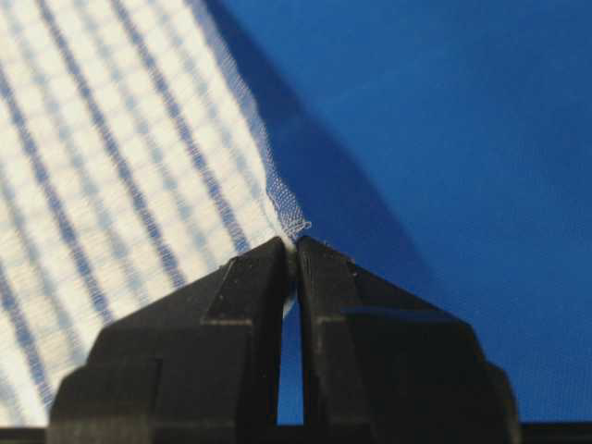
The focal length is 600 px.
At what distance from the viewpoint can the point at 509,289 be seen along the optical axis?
0.204m

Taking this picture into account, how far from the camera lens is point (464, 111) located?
227mm

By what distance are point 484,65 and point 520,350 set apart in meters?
0.110

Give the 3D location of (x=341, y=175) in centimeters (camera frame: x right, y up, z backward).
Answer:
(1.8, 2.0, -21.7)

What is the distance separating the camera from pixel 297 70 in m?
0.232

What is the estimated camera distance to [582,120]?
0.227 meters

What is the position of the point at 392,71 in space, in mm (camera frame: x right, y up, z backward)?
(39, 62, -233)

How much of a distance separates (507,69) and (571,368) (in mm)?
114

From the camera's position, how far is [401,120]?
226 millimetres

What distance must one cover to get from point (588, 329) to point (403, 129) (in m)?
0.094

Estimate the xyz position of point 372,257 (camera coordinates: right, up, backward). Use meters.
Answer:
(0.027, -0.009, -0.207)

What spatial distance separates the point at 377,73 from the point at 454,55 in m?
0.032

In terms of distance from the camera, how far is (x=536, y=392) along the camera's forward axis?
0.193 meters

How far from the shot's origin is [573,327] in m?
0.200

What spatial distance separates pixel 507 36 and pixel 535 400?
5.51 inches

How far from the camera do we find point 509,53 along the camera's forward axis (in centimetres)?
23.6

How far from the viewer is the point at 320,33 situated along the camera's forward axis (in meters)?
0.238

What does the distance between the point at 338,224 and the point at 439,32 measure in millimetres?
92
